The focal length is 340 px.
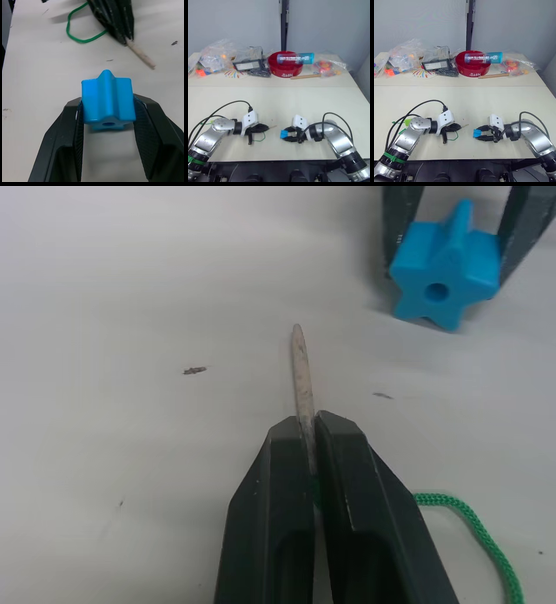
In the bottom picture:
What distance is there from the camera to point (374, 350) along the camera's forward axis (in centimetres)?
11.8

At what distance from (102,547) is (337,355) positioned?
0.090 m

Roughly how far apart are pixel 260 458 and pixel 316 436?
2.3 cm

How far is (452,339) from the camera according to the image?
119 millimetres

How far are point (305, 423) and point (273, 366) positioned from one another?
0.082 ft

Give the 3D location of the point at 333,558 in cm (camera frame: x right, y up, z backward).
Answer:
(1.1, -3.3, -6.9)

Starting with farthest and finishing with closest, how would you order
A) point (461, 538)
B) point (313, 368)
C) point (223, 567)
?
point (313, 368) > point (461, 538) > point (223, 567)

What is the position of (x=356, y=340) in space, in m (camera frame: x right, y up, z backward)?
(0.028, 0.019, -0.120)

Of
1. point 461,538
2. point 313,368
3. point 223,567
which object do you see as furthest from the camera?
point 313,368

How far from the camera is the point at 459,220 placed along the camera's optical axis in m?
0.105

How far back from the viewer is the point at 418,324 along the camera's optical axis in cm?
12.5

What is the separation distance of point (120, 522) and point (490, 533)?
99 millimetres

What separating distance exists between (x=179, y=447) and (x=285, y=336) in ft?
0.175

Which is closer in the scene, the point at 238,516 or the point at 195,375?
the point at 238,516

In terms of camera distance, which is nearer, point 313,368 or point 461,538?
point 461,538

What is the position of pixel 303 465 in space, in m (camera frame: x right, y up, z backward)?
(0.005, -0.014, -0.069)

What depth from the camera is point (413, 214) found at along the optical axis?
4.66 inches

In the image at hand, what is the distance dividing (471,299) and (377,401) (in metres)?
0.046

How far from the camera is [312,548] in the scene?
5.9 cm

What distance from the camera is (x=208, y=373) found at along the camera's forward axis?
0.116 m

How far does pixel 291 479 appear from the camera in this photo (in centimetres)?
6.6

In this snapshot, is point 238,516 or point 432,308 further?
point 432,308

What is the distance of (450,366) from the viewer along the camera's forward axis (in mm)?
114
